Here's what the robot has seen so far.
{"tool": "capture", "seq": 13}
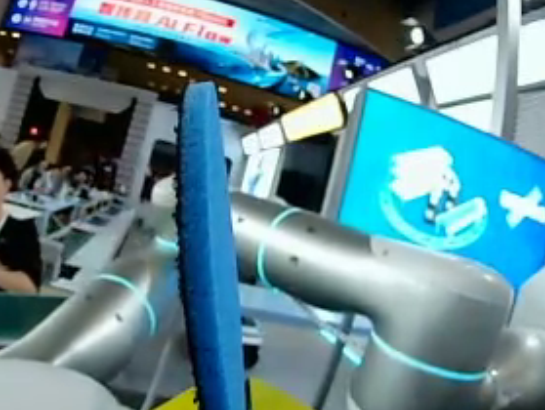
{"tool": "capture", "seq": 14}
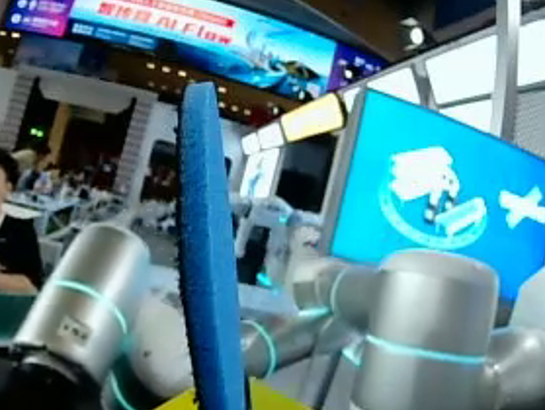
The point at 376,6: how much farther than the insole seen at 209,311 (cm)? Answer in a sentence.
It's 549 centimeters deeper.
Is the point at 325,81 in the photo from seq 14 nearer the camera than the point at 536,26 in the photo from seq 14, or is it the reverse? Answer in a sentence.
The point at 536,26 in the photo from seq 14 is nearer.
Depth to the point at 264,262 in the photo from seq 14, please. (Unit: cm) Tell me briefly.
Maybe 341 centimeters.
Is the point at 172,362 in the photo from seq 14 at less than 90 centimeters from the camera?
yes
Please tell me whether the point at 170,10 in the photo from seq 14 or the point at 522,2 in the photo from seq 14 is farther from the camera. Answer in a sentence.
The point at 170,10 in the photo from seq 14 lies farther out.
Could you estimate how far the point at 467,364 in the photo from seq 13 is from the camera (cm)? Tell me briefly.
31 centimeters or so.
